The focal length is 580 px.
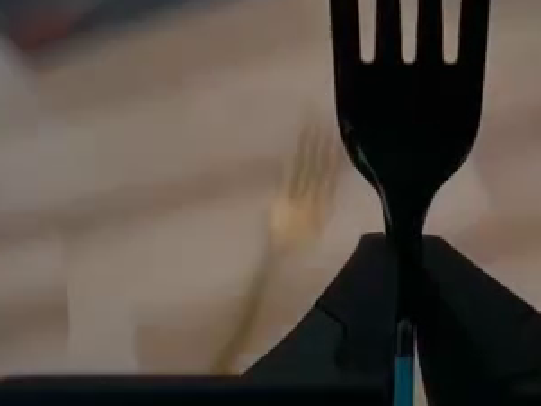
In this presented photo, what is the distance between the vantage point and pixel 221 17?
323mm

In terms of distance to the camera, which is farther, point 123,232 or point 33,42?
point 33,42

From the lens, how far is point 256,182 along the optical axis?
29.0cm

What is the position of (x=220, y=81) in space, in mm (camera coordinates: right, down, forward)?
(-26, -64, 311)

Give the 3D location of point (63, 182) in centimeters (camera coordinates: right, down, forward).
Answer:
(-10.1, -1.1, 30.7)

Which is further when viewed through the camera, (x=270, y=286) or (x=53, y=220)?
(x=53, y=220)

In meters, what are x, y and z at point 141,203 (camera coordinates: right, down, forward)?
(-0.062, 0.000, 0.297)

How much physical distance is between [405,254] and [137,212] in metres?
0.219

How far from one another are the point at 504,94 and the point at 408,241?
21.8cm

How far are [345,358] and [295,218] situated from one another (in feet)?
0.718

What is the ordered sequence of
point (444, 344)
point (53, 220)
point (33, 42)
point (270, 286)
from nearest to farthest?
point (444, 344) → point (270, 286) → point (53, 220) → point (33, 42)

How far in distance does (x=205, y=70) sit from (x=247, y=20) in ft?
0.122

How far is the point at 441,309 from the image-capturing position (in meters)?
0.076

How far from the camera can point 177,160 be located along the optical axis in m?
0.301

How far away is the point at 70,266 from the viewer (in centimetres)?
29.3

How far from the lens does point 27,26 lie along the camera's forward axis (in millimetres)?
334

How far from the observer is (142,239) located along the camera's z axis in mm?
291

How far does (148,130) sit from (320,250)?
0.110m

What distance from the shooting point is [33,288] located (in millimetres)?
293

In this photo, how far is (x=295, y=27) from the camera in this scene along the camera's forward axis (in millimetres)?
314

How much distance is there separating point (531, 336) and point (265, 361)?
0.030 m

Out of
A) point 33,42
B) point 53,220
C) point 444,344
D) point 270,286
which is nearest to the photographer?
point 444,344
